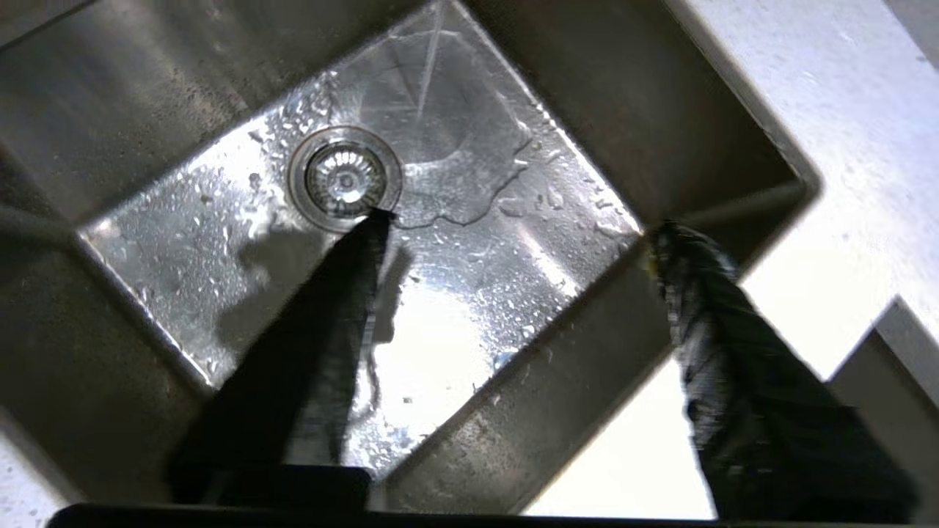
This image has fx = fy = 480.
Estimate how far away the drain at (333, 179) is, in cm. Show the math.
Physical span ≈ 11.9 cm
Edge pixels: (293, 200), (392, 151)
Span in the image = √((392 − 293)² + (200 − 151)²) = 110 px
Depth = focal length × physical span ÷ span in the image = 480 × 11.9 ÷ 110 = 51.9 cm
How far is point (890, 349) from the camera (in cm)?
39.4
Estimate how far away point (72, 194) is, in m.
0.388
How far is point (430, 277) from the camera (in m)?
0.531
